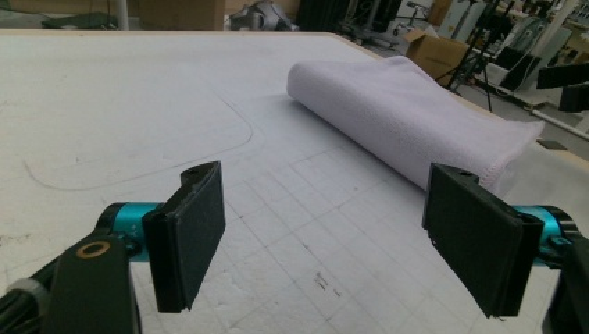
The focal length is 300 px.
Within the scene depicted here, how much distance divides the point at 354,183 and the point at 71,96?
22.0 centimetres

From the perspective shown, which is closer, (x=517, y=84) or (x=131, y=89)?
(x=131, y=89)

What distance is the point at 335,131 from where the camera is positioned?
0.277 meters

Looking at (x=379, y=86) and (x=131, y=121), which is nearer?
(x=131, y=121)

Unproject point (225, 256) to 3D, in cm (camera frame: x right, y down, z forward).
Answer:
(-3.5, 4.5, 15.1)

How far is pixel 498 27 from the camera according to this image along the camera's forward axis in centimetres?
285.0

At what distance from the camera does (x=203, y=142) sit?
21.8 centimetres

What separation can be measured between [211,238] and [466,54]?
2.947 m

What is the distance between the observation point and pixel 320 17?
2.742 metres

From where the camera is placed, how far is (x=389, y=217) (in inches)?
7.96

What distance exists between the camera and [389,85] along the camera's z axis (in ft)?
0.982

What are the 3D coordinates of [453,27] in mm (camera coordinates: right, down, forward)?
(1818, -1600, 3428)

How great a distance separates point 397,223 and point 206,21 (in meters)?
2.242

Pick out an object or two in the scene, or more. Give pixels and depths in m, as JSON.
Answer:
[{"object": "white counter", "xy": [104, 105], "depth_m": 0.225}]

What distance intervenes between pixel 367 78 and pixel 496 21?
12.847 feet

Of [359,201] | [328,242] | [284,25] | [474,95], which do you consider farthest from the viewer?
[474,95]

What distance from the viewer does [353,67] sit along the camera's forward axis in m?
0.305

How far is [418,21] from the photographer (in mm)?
3911
